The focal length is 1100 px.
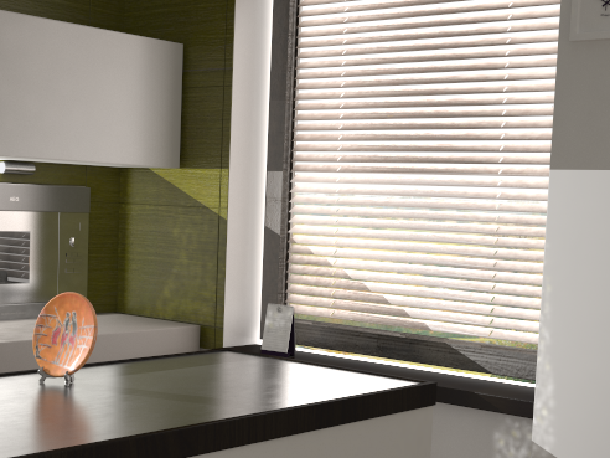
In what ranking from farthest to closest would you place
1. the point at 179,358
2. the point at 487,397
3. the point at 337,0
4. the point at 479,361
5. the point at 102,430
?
the point at 337,0 → the point at 479,361 → the point at 487,397 → the point at 179,358 → the point at 102,430

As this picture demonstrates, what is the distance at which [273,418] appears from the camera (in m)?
2.07

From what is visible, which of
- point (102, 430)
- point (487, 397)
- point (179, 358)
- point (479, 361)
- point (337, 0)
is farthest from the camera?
point (337, 0)

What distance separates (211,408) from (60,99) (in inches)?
66.7

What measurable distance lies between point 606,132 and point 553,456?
0.85m

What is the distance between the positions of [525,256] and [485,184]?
0.26 meters

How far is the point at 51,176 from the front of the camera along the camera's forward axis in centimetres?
389

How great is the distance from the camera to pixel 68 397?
84.3 inches

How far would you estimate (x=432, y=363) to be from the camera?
3441 mm

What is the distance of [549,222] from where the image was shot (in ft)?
9.53

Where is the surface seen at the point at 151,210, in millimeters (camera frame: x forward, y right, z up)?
(4023, -560, 67)

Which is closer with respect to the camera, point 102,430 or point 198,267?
point 102,430

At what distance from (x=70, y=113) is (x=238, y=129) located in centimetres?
59

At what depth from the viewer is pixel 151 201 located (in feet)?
13.2

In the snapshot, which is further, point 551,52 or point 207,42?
point 207,42

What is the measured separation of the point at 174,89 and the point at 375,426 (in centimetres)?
188

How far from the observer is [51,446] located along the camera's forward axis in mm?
1725

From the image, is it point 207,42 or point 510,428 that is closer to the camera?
point 510,428

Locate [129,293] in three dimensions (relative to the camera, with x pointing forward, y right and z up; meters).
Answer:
(4.10, -0.66, -0.24)

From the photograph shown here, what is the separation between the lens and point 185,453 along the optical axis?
1888mm

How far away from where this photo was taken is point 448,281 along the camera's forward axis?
3463 mm

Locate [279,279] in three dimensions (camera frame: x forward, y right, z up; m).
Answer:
(3.85, -0.09, -0.18)

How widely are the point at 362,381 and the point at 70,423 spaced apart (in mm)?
810
